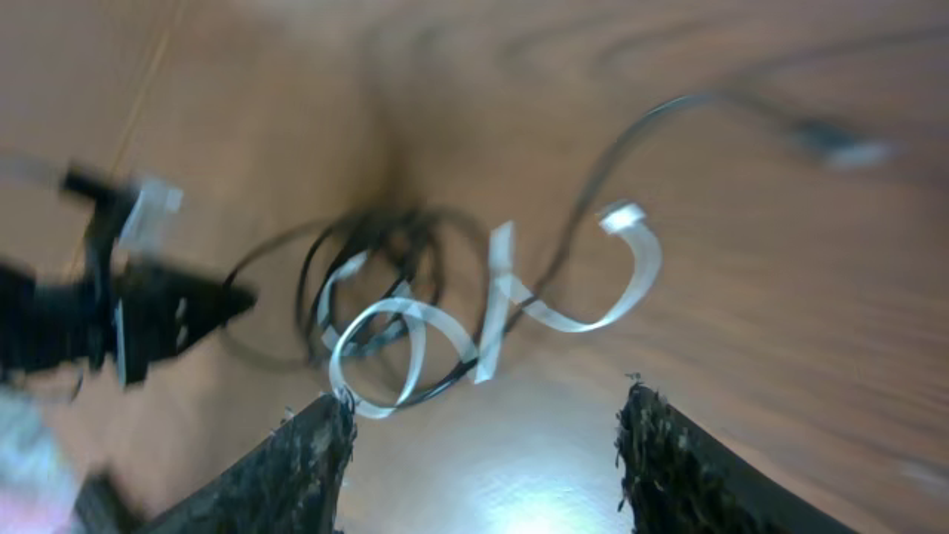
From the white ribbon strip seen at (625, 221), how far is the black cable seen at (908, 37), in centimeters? 19.0
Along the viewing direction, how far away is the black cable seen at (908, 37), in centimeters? 28.1
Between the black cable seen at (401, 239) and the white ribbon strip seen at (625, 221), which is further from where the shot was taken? black cable
